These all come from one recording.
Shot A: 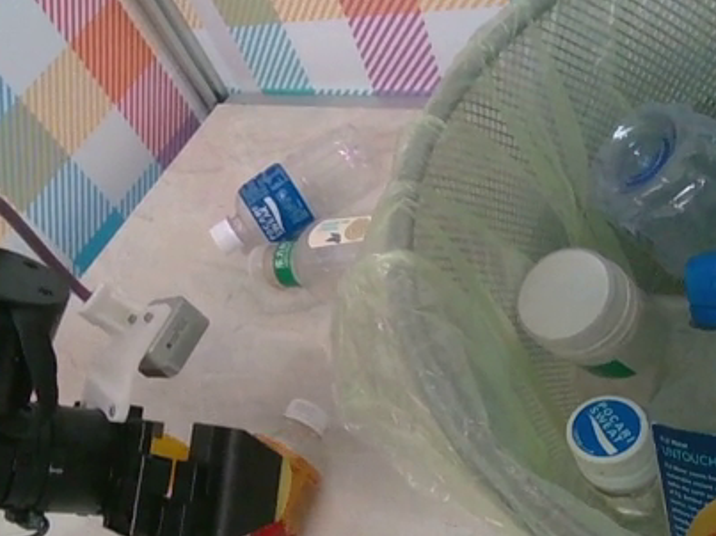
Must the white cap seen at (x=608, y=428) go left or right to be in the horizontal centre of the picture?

left

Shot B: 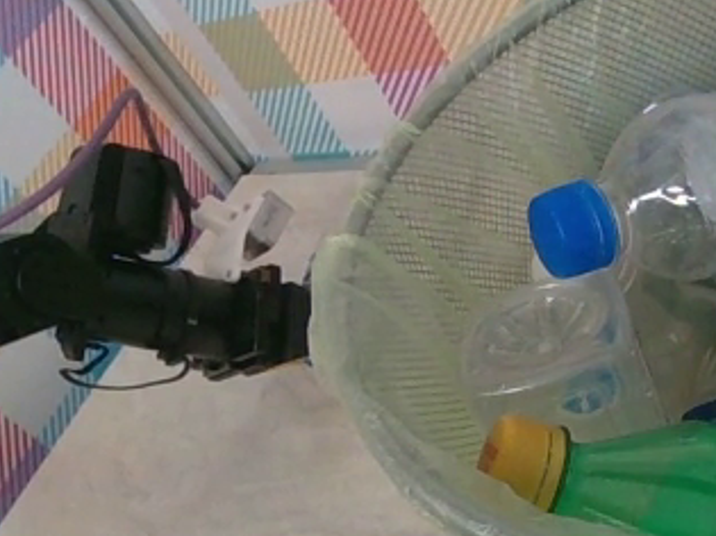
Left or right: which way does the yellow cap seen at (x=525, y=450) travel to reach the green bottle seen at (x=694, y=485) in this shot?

right

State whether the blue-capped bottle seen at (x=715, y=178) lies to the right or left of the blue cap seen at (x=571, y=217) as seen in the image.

right

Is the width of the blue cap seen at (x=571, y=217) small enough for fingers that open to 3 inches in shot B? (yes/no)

yes

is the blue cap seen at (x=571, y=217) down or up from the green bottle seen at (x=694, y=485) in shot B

up

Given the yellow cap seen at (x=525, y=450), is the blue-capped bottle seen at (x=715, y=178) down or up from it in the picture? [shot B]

up

